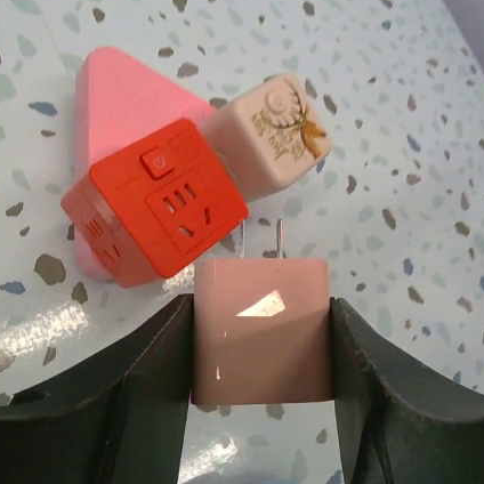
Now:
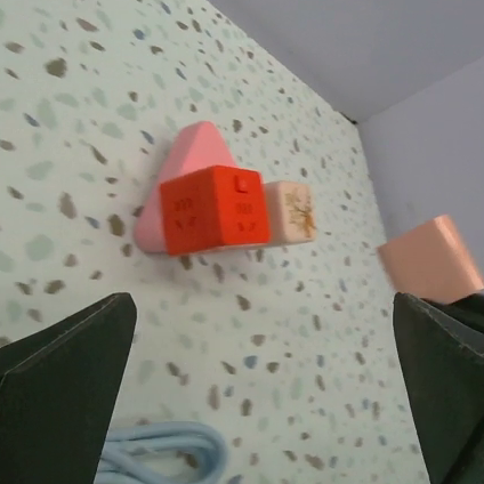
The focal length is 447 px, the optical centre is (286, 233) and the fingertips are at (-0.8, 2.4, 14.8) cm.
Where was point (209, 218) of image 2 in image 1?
[127, 243]
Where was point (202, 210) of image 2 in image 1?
[115, 234]
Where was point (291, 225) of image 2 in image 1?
[281, 159]
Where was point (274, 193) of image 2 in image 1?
[235, 126]
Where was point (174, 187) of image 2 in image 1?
[74, 205]
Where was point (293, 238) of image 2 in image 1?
[291, 175]
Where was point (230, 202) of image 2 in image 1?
[146, 207]
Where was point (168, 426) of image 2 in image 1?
out of view
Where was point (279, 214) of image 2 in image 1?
[255, 153]
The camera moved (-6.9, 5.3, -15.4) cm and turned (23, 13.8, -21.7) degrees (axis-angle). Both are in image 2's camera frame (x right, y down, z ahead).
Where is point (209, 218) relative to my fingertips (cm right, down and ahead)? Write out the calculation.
Match in image 1: (127, 243)
Lens distortion: small
Without the rotation = (127, 243) rotated by (-23, -13.8, 21.7) degrees = (-52, 346)
Parallax in x = -52 - 209 = -261 px
Pixels from centre = -52 - 286 = -338 px
Depth = (focal length * move right - pixels from centre * move ahead) / parallax = (447 * (-6.9) - (-338) * (-15.4)) / (-261) = (-3084.3 - 5205.2) / (-261) = -8289.5 / (-261) = 31.8 cm
Right of the camera = (x - centre x) * depth / focal length = (209 - 286) * 31.8 / 447 = -5.5 cm
Down from the camera = (y - centre y) * depth / focal length = (218 - 233) * 31.8 / 447 = -1.1 cm
From the fingertips = (right, down, depth) - fingertips = (-5.5, -1.1, 31.8) - (-0.8, 2.4, 14.8) = (-4.7, -3.5, 17.0) cm
Between the fingers? no
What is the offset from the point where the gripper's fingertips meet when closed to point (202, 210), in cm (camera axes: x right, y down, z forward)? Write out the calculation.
Match in image 1: (115, 234)
Lens distortion: small
Without the rotation = (115, 234) rotated by (-23, -13.8, 21.7) degrees = (-60, 330)
Parallax in x = -60 - 202 = -262 px
Pixels from centre = -60 - 286 = -346 px
Depth = (focal length * move right - pixels from centre * move ahead) / parallax = (447 * (-6.9) - (-346) * (-15.4)) / (-262) = (-3084.3 - 5328.4) / (-262) = -8412.7 / (-262) = 32.1 cm
Right of the camera = (x - centre x) * depth / focal length = (202 - 286) * 32.1 / 447 = -6.0 cm
Down from the camera = (y - centre y) * depth / focal length = (210 - 233) * 32.1 / 447 = -1.7 cm
From the fingertips = (right, down, depth) - fingertips = (-6.0, -1.7, 32.1) - (-0.8, 2.4, 14.8) = (-5.2, -4.1, 17.3) cm
Between the fingers? no
